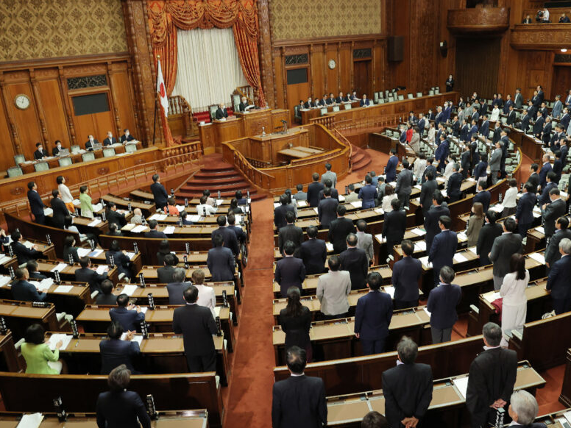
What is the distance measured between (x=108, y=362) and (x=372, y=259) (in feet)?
14.1

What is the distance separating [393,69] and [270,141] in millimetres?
9970

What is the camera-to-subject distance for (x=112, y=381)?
3758 millimetres

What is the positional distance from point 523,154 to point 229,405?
13.9m

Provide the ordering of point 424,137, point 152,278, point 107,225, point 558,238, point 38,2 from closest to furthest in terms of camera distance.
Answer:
point 558,238
point 152,278
point 107,225
point 38,2
point 424,137

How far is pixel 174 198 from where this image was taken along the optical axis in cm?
1226

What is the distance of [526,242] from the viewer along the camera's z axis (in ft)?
25.4

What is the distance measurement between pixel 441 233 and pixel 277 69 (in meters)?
15.4

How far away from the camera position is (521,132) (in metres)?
15.8

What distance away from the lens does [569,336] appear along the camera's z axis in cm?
521

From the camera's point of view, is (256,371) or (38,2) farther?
(38,2)

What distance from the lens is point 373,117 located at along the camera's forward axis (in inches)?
806

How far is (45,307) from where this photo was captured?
656 centimetres

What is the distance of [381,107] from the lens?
20.7 metres

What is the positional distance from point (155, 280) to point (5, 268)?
2.67 meters

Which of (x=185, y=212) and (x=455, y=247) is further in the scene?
(x=185, y=212)

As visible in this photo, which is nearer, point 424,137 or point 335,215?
point 335,215

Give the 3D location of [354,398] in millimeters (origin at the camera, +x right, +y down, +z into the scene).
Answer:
(631, 1694, 4423)

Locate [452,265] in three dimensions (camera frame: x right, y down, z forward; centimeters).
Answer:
(233, 72, 670)

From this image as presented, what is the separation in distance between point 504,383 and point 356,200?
280 inches

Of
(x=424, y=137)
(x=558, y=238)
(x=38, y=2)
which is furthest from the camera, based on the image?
(x=424, y=137)

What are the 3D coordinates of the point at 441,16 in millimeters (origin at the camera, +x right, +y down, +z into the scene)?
(7159, -9030, 22282)

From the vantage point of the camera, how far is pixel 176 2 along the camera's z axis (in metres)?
16.8
